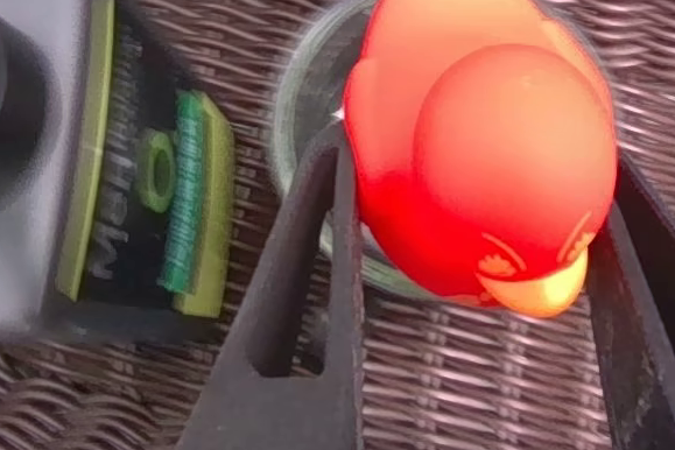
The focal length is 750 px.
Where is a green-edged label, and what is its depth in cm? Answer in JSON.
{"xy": [135, 175], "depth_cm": 13.6}
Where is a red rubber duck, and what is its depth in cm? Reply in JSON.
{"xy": [483, 133], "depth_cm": 9.4}
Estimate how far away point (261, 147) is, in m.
0.224
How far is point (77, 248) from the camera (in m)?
0.117
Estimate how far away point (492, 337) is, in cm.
21.5
